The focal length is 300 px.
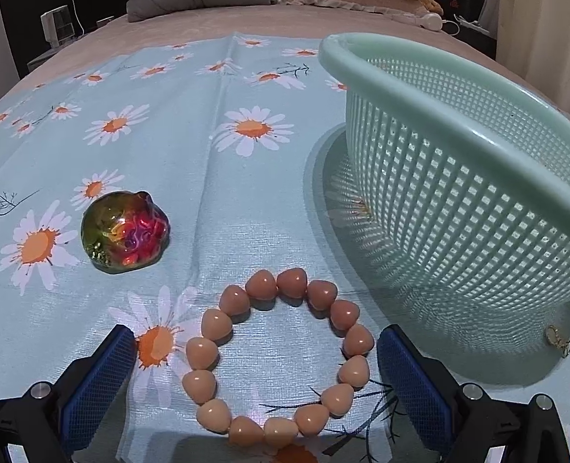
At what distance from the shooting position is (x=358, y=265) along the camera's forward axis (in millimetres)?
133

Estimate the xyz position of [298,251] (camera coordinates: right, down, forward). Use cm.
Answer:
(0.6, 0.9, 13.6)

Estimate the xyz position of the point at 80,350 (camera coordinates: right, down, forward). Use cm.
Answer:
(-8.5, 5.0, 9.8)

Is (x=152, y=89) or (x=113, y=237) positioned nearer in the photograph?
(x=113, y=237)

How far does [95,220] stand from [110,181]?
58 mm

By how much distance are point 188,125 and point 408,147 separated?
171 millimetres

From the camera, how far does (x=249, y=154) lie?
7.06 inches

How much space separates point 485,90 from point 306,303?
215 mm

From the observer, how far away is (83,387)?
0.062m

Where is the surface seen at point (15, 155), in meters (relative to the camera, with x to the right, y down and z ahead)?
(-0.253, -0.078, 0.194)

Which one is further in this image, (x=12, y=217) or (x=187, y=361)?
(x=12, y=217)

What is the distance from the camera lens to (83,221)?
0.124m

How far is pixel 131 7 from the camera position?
0.831 m

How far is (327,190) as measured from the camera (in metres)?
0.162

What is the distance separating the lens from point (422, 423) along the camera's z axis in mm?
68

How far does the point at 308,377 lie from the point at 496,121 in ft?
0.756

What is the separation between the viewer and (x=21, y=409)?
43mm

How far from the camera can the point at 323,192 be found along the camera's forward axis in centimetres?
16.0

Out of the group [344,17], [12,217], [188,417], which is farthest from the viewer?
[344,17]

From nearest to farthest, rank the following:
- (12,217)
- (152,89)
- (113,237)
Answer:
(113,237) → (12,217) → (152,89)

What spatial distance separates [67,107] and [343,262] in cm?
33.7

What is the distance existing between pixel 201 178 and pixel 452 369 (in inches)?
6.37

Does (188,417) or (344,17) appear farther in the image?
(344,17)
